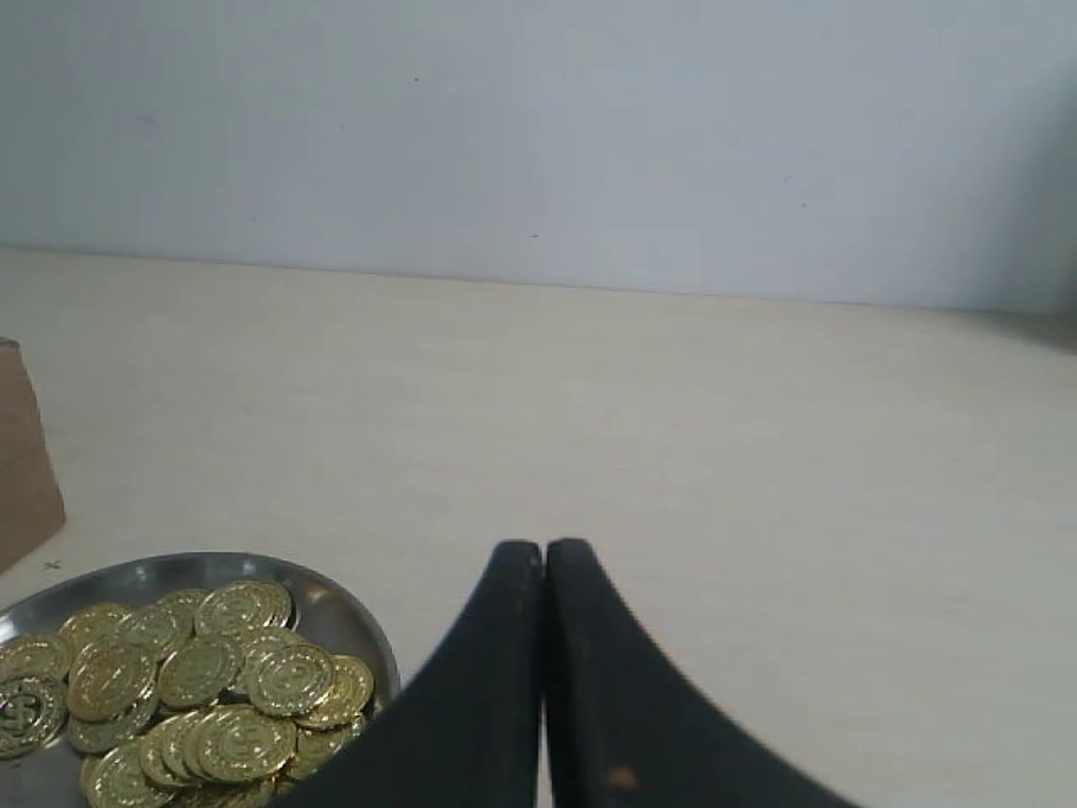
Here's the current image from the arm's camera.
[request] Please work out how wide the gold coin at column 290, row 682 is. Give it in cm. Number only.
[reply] 3.1
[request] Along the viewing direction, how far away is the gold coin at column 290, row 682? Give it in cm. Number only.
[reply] 32.7
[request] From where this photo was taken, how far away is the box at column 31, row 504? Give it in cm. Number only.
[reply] 41.6
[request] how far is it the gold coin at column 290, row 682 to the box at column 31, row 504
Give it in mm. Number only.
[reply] 187
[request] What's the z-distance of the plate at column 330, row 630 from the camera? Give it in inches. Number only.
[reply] 14.1
